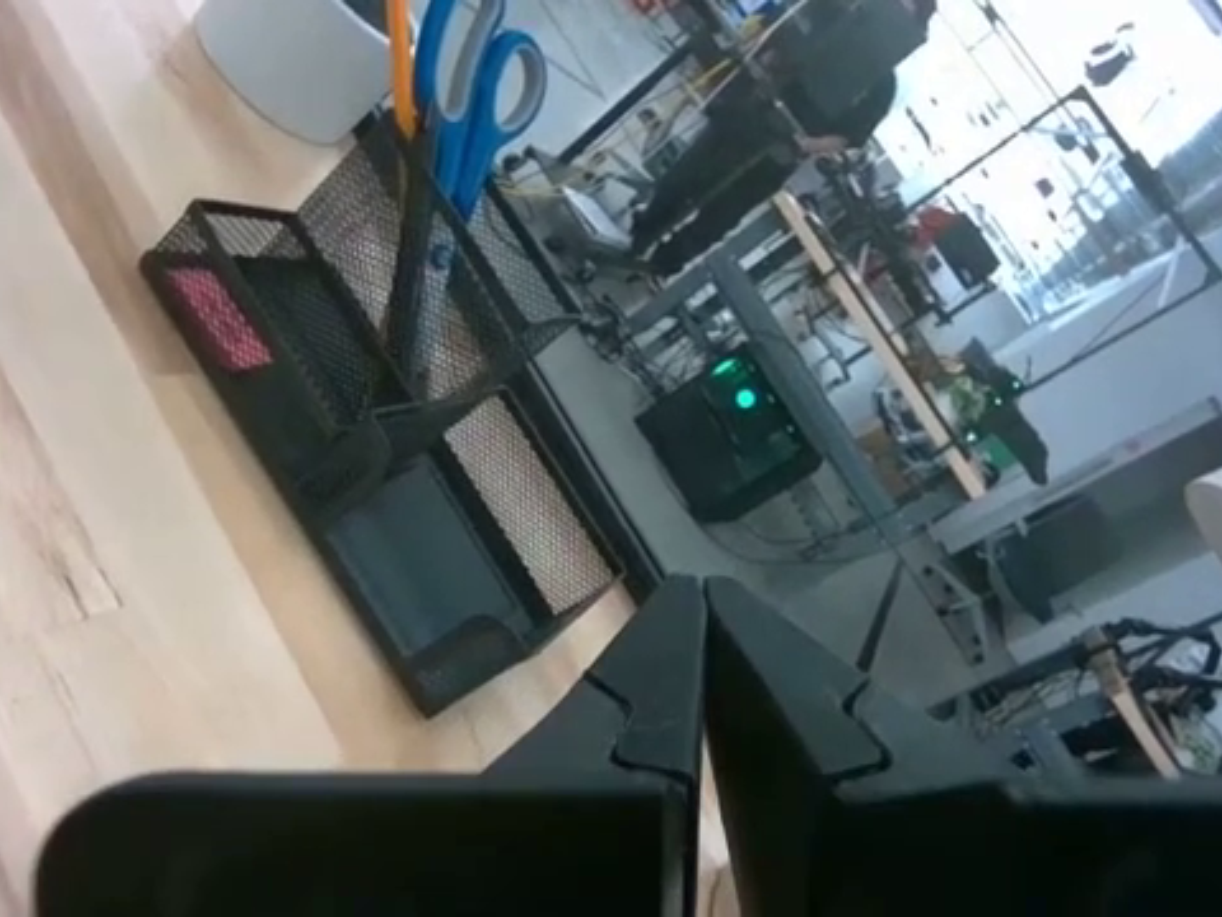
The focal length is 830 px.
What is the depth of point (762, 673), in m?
0.08
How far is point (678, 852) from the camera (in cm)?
3.7
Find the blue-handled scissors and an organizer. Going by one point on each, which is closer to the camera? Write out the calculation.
Blue-handled scissors: pixel (469, 128), depth ≈ 34.1 cm
Organizer: pixel (418, 475), depth ≈ 38.0 cm
Compare the depths: 34.1 < 38.0
Closer to the camera: blue-handled scissors
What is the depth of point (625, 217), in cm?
342.1
